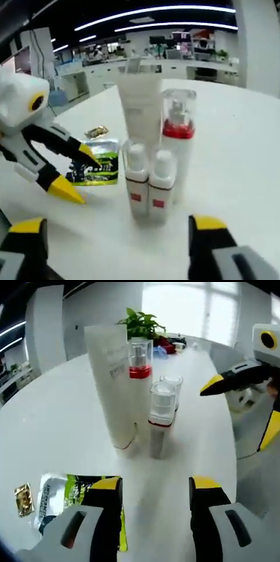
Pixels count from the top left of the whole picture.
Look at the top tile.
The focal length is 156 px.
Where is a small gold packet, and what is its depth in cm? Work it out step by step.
Pixel: (97, 130)
Edges: (86, 135), (107, 128)
Size in the image = √((107 - 86)² + (135 - 128)²) = 22 px
Physical size ≈ 6.7 cm
Distance from the camera = focal length · physical size / size in the image = 156 · 6.7 / 22 = 47.5 cm
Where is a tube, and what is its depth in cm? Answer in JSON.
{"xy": [141, 109], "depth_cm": 18.3}
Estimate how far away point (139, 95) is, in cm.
17.5
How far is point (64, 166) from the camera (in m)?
0.352
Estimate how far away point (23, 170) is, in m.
0.161
